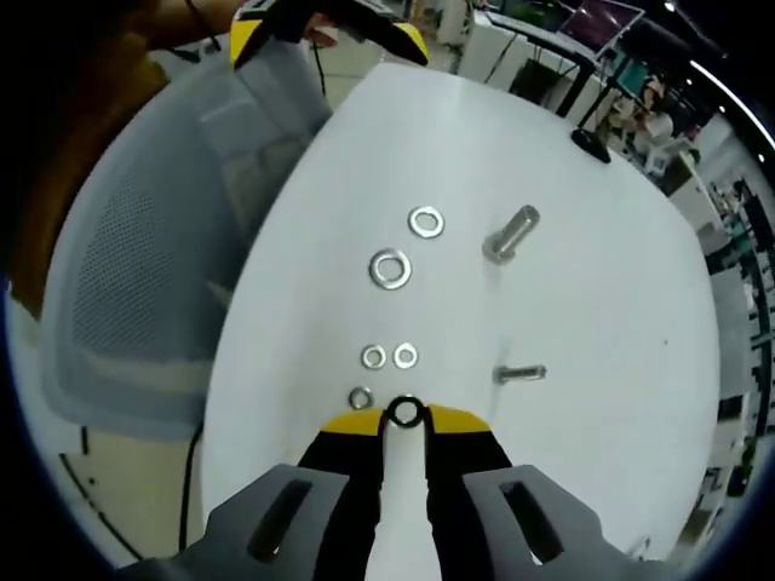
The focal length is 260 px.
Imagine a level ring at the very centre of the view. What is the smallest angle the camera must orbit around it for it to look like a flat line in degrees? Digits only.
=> 70
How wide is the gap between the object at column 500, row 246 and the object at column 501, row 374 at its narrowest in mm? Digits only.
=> 97
